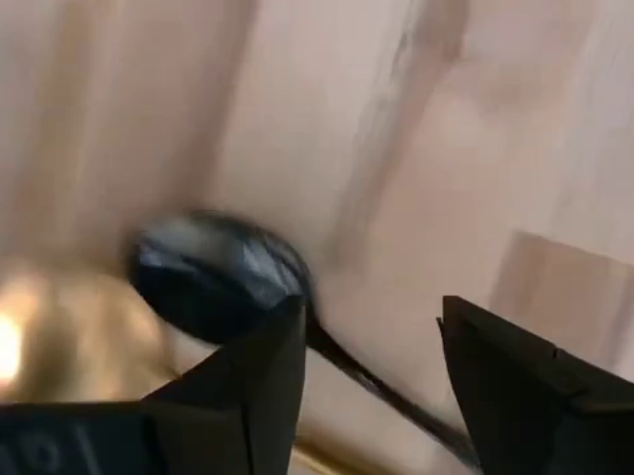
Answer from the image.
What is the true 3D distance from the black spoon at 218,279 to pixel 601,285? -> About 10.8 centimetres.
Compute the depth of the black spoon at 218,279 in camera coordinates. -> About 12.3 centimetres.
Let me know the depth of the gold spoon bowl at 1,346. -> About 11.0 centimetres.
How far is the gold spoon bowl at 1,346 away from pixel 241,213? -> About 6.8 centimetres.
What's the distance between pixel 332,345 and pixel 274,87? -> About 7.7 centimetres.
